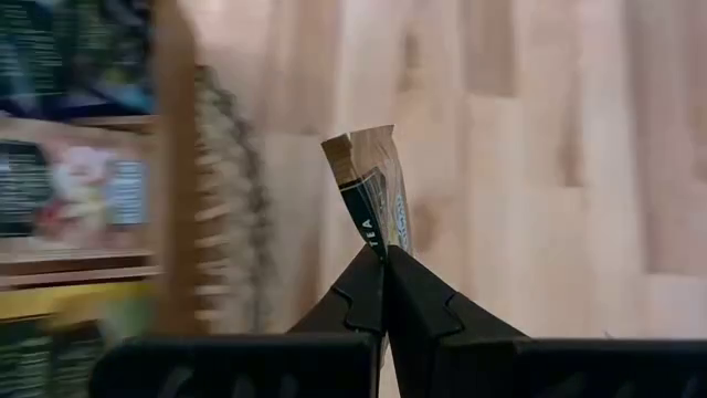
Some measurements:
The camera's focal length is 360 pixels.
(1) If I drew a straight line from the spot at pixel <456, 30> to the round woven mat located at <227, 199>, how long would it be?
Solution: around 21cm
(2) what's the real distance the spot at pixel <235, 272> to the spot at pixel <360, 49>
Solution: around 18cm
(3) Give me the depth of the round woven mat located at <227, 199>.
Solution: around 23cm
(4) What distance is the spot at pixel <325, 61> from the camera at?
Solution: around 26cm
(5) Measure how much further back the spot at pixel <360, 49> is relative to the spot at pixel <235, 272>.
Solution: around 4cm
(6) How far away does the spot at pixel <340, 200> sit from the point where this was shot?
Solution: around 24cm
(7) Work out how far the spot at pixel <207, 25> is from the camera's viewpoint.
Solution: around 25cm
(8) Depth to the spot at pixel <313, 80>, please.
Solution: around 25cm
